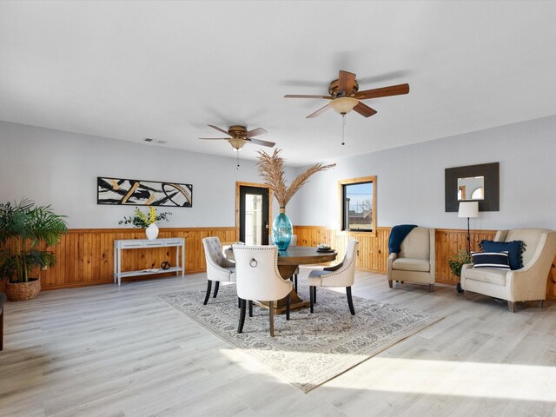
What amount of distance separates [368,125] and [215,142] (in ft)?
8.95

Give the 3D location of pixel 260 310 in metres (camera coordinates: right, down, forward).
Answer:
(-0.22, 1.25, 3.65)

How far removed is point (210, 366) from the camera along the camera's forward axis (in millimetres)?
2318

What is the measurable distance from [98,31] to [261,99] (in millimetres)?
1738

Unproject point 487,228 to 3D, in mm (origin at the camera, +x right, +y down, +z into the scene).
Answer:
(3359, 313, 4758)

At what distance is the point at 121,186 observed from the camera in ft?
17.9

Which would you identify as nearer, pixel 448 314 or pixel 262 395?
pixel 262 395

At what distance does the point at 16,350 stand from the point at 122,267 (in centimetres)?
297

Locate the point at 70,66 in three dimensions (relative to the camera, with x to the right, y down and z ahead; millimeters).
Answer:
(-1942, -1331, 2785)

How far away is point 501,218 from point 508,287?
1426 millimetres

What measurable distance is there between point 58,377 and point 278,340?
170 cm

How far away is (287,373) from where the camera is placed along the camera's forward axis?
220cm

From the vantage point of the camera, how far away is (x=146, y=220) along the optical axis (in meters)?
5.57

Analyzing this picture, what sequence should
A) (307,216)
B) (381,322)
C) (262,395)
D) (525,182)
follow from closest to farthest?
(262,395), (381,322), (525,182), (307,216)

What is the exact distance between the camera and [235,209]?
700 cm

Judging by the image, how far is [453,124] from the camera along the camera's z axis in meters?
4.52

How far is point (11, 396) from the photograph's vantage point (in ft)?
6.30

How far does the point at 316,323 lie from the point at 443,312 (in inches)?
65.9

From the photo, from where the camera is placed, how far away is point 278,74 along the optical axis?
291 centimetres

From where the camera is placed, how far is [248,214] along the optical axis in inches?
289

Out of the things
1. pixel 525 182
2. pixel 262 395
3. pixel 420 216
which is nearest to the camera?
pixel 262 395

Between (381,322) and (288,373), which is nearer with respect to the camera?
(288,373)

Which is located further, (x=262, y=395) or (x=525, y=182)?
(x=525, y=182)
